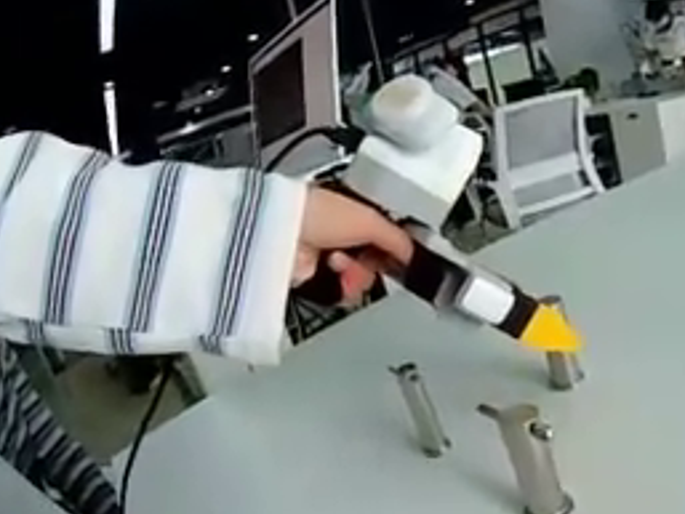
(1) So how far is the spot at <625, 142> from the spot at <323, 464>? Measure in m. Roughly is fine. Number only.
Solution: 3.47
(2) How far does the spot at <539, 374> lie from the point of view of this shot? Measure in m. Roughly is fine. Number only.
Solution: 0.39
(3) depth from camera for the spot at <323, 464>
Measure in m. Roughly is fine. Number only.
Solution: 0.39
